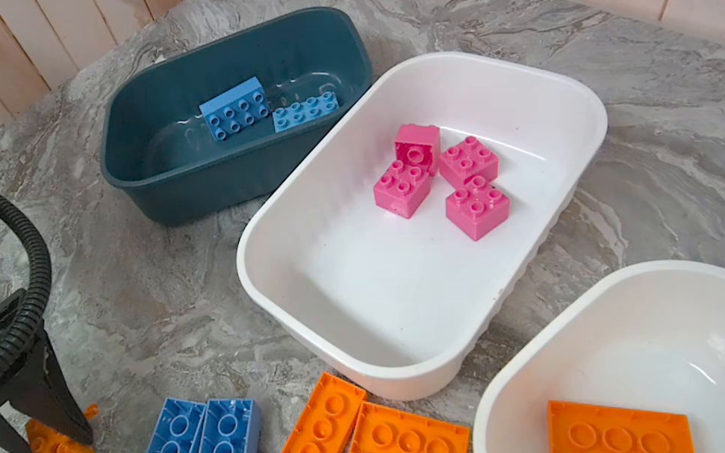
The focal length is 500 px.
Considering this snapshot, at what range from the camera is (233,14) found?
2.155ft

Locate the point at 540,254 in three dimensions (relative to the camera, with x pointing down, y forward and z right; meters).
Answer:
(0.020, 0.369, 0.120)

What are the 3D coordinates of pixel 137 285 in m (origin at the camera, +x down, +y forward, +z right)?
(0.048, 0.407, -0.196)

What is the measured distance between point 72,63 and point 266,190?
1.587 ft

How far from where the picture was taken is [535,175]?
407 millimetres

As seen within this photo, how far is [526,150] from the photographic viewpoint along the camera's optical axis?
1.369 feet

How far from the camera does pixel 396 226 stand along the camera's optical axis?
15.74 inches

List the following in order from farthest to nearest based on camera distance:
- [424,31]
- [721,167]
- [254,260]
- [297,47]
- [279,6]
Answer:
[279,6] → [424,31] → [297,47] → [721,167] → [254,260]

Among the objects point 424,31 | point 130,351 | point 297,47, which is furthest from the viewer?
point 424,31

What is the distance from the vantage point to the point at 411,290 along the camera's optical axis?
14.29 inches

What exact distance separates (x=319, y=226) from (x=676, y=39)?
13.37 inches

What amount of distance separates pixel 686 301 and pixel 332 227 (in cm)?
22.8

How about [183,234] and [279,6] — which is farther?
[279,6]

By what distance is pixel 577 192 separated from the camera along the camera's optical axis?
0.397m

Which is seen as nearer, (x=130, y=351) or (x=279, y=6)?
(x=130, y=351)

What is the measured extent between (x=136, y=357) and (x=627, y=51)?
0.477 metres

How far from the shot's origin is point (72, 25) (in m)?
0.686

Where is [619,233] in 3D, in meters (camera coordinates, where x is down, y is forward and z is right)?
(0.007, 0.370, 0.170)

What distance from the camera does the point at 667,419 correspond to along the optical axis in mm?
278

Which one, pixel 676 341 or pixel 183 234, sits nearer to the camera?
pixel 676 341

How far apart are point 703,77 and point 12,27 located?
776 millimetres

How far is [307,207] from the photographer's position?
1.240 feet

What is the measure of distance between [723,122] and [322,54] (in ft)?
1.091
